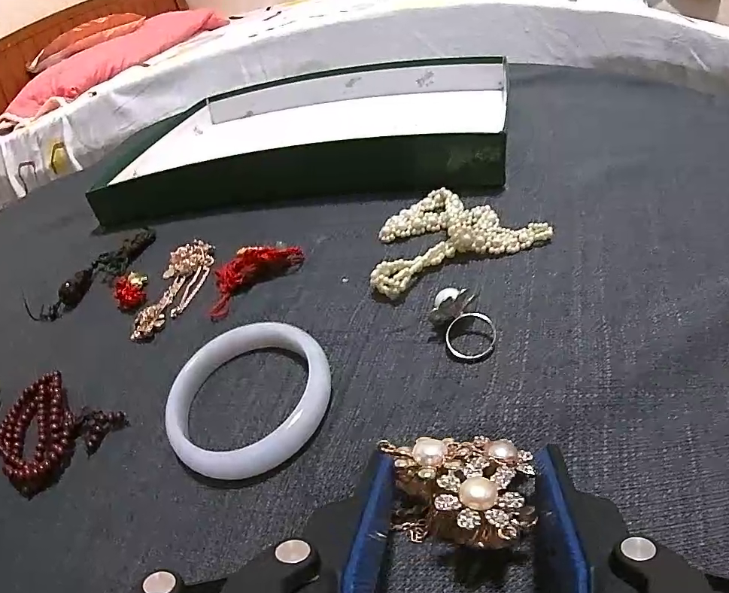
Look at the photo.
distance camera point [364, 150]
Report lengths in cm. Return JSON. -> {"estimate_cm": 25.4}
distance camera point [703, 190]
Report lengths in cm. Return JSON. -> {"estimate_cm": 22.4}
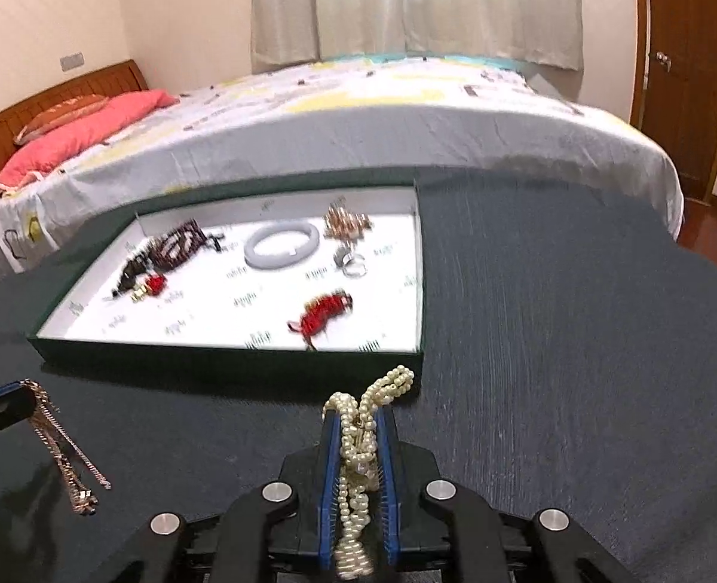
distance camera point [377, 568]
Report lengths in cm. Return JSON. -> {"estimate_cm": 12.1}
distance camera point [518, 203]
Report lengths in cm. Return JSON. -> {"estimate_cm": 37.5}
